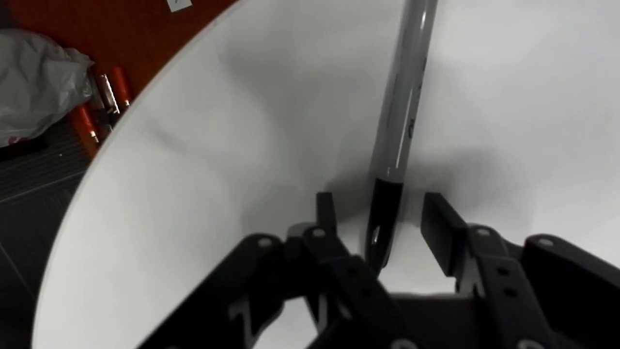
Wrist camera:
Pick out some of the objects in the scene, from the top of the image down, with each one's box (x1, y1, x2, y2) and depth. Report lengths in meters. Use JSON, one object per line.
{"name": "gray marker pen", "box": [364, 0, 437, 275], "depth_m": 0.154}
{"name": "gray plastic bag", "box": [0, 29, 93, 147], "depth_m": 0.722}
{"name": "red handled tool", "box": [112, 66, 132, 110], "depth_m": 0.819}
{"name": "red handled tool", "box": [76, 104, 100, 147], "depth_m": 0.838}

